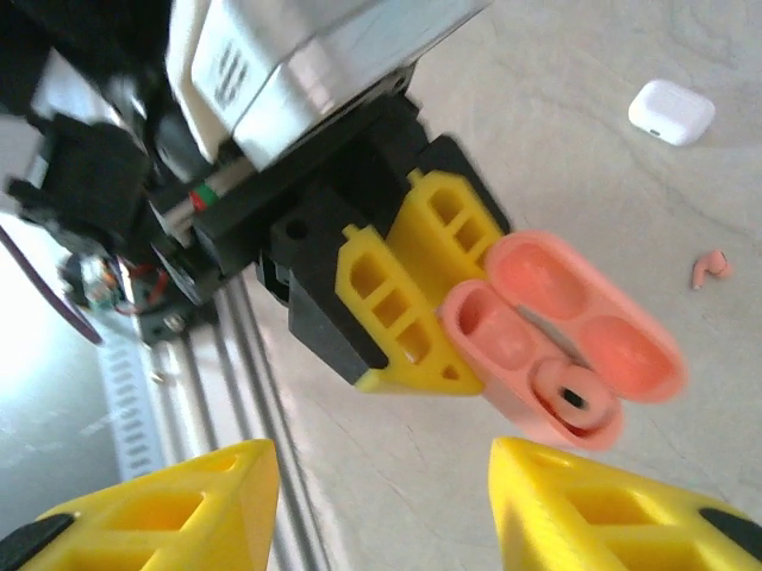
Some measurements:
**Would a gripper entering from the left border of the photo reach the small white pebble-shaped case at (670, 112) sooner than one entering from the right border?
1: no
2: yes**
1: no

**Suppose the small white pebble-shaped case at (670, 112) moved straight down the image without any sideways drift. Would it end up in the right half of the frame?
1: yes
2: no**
1: yes

